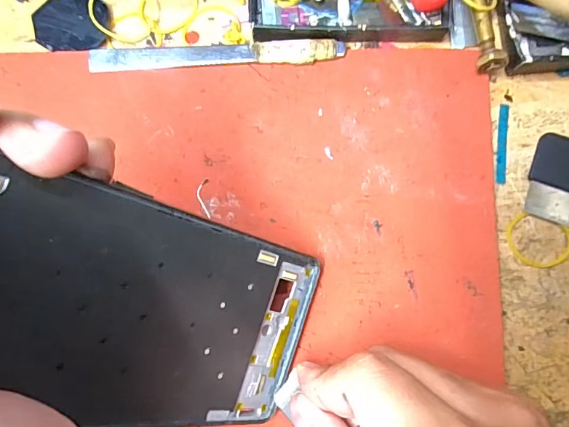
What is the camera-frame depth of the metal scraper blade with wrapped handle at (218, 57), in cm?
20.9
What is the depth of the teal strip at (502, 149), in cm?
20.5
